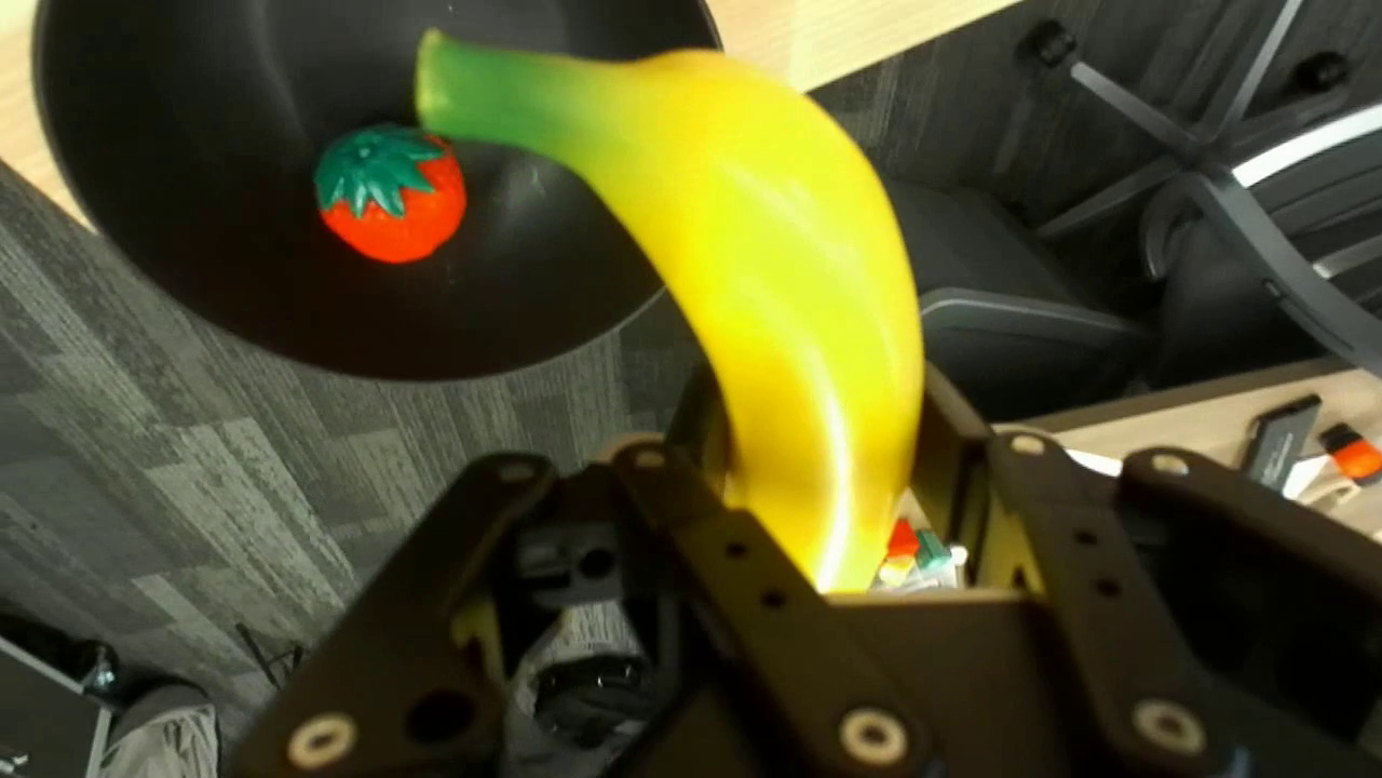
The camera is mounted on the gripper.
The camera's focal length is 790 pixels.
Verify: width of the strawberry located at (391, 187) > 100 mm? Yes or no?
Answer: no
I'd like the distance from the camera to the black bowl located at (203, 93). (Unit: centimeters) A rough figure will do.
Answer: 24 cm
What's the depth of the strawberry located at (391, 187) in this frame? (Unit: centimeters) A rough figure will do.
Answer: 27 cm
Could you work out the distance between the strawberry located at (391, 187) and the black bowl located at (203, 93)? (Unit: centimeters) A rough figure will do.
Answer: 6 cm
